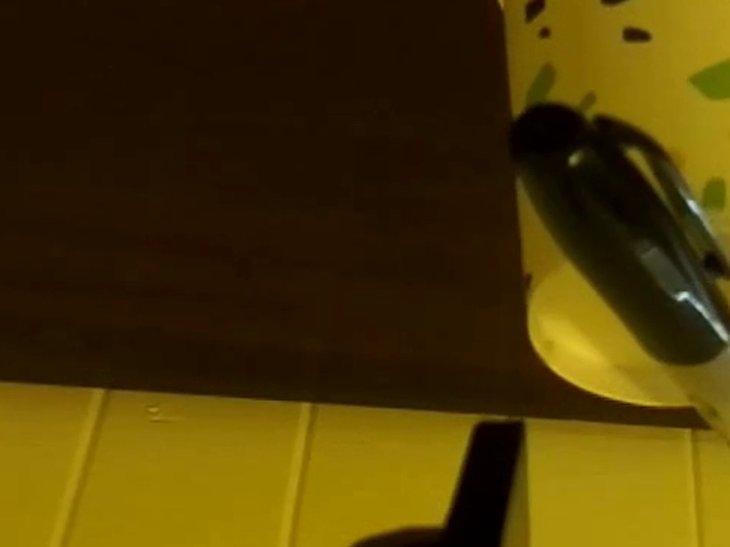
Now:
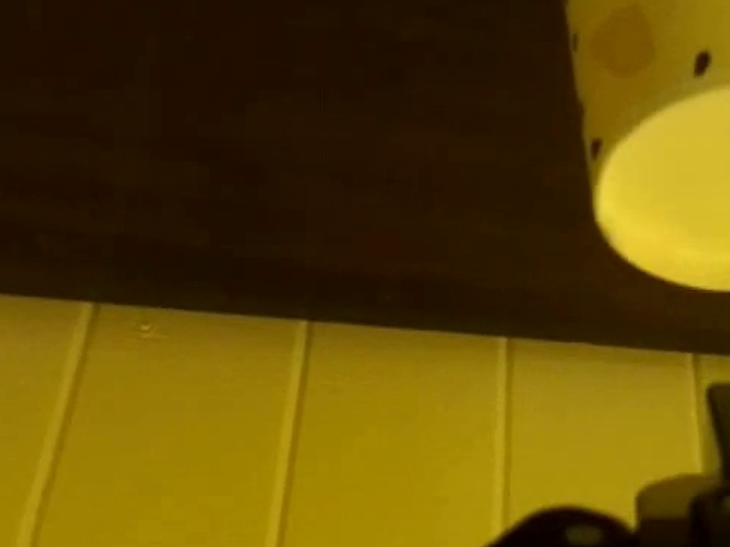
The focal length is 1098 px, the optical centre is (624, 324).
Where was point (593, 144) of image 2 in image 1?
[526, 277]
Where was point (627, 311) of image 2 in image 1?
hidden
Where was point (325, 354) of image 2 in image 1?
[328, 433]
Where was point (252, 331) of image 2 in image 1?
[258, 409]
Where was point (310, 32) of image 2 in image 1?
[293, 140]
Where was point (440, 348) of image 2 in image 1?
[441, 424]
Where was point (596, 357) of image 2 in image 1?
[595, 431]
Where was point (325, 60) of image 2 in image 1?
[309, 165]
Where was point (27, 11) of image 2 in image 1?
[26, 127]
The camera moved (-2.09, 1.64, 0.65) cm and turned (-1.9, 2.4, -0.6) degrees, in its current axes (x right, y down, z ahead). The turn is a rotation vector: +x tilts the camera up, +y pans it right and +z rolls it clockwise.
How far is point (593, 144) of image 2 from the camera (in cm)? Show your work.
In image 1: (526, 277)
Lens distortion: small
With the camera's turn undone = (526, 277) rotated by (1.9, -2.4, 0.6) degrees = (480, 239)
Disparity in x = 480 − 593 = -113 px
Pixels from centre = 480 − 624 = -144 px
Depth = (focal length × move right − pixels from centre × move ahead) / disparity = (1098 × (-2.09) − (-144) × 0.65) / (-113) = (-2294.82 − (-93.6)) / (-113) = -2201.22 / (-113) = 19.5 cm
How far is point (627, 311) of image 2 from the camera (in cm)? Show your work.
In image 1: hidden, so can't triangulate
Depth ≈ 43.2 cm
